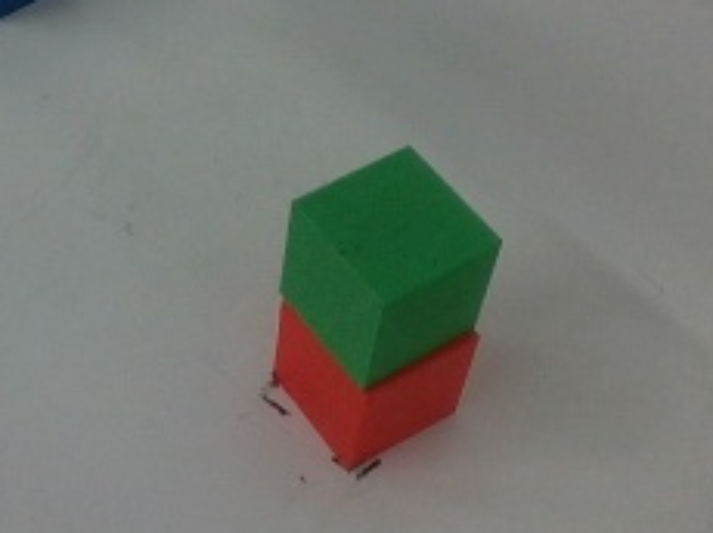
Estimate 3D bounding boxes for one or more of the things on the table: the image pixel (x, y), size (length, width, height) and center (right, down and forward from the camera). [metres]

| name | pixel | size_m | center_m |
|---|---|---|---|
| red cube | [354, 422] | [0.068, 0.033, 0.053] | [0.001, 0.046, 0.505] |

